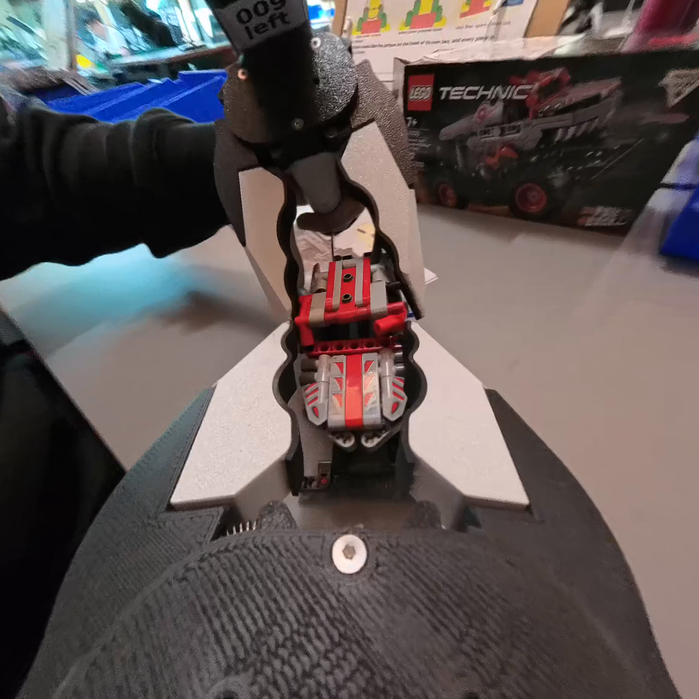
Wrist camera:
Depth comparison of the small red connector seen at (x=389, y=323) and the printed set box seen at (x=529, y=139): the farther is the printed set box.
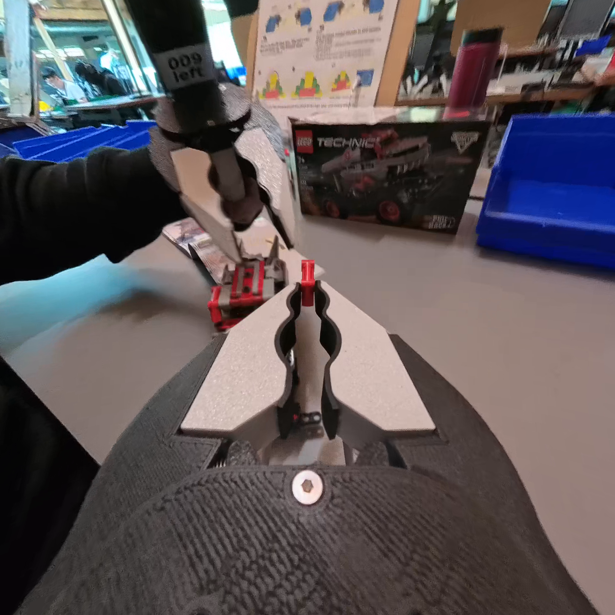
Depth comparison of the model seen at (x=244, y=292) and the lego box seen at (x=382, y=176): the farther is the lego box.
